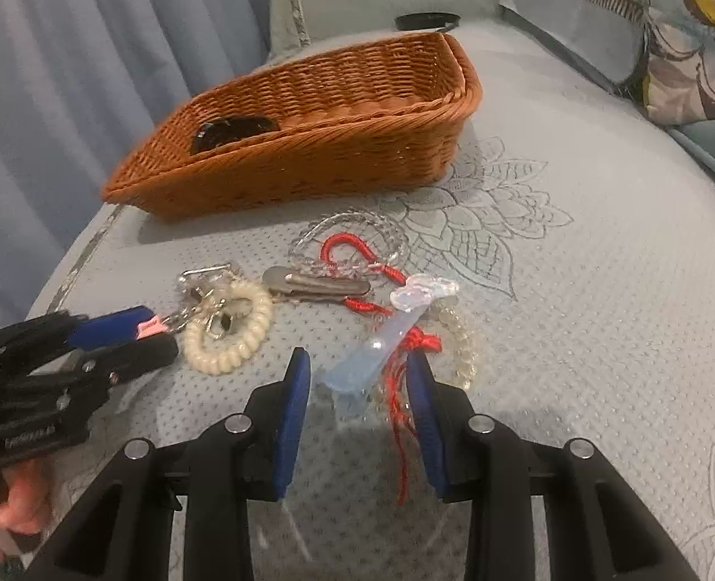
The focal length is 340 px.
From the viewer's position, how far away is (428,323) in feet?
0.47

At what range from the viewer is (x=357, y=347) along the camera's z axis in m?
0.15

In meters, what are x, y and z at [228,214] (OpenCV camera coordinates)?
(-0.099, -0.058, 0.245)

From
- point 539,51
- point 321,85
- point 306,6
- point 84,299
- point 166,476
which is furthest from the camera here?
point 306,6

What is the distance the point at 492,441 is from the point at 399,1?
113.1 centimetres

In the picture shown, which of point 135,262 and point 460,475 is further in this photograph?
point 135,262

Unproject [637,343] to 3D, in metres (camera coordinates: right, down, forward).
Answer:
(0.124, 0.025, 0.113)

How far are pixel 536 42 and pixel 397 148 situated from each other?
2.053 feet

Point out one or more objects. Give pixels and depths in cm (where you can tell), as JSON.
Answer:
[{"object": "basket", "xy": [306, 138], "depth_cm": 15.5}, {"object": "red tassel", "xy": [415, 341]}, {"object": "pale blue clear pendant", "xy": [370, 361]}]

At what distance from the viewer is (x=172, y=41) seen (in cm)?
58.0

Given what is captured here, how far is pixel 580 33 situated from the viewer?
33.3 centimetres

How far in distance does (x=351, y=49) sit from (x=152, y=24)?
63.3 centimetres

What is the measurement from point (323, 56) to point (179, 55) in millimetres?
641

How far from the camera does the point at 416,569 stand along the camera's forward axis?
8.7cm

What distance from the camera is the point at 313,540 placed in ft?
0.33

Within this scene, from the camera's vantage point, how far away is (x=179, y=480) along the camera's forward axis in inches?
2.51

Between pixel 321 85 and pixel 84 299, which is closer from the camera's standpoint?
pixel 84 299

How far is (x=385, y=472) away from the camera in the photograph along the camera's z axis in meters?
0.11
